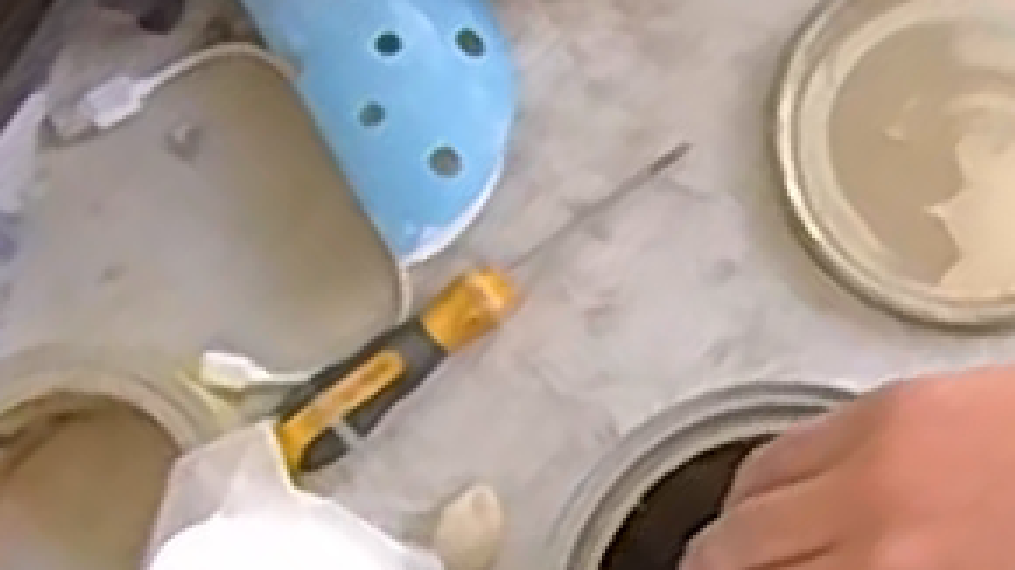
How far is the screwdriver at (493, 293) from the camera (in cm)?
62.6
